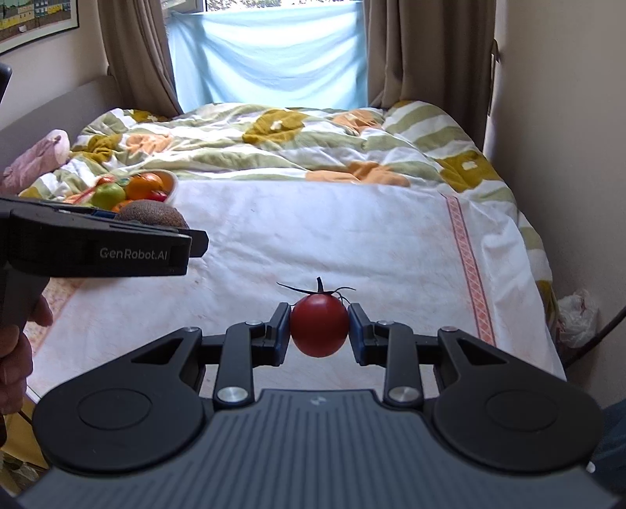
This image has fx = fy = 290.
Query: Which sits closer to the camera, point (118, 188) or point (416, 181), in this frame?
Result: point (118, 188)
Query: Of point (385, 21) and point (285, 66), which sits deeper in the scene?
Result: point (285, 66)
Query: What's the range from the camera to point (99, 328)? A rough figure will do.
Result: 9 in
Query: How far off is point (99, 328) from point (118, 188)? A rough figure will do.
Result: 8 in
